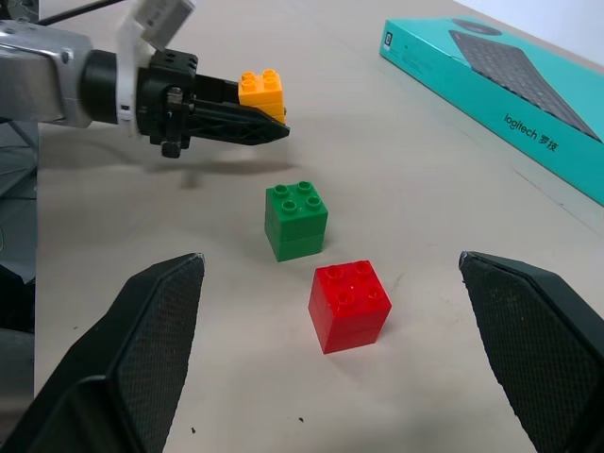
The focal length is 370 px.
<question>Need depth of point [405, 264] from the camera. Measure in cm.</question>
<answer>approx. 24.5 cm</answer>
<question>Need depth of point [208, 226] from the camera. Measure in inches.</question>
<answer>approx. 10.0 in</answer>
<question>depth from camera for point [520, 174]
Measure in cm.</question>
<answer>approx. 33.7 cm</answer>
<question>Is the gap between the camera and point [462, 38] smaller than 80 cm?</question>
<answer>yes</answer>
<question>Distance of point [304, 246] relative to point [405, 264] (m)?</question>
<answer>approx. 0.068 m</answer>
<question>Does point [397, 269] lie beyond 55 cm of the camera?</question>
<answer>no</answer>
